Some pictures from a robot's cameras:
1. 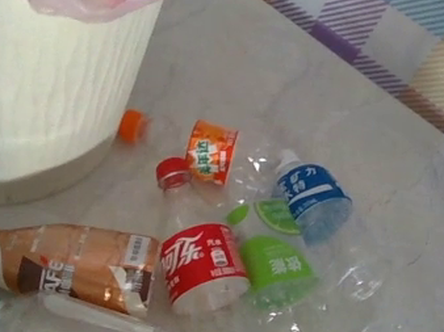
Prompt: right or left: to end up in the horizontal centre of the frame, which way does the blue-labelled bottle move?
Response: left

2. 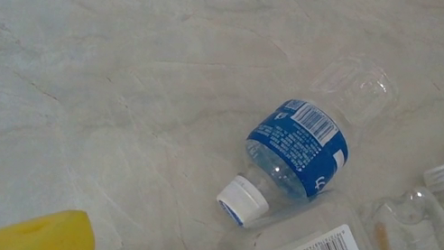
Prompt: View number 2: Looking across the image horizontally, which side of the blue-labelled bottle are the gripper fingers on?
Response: left

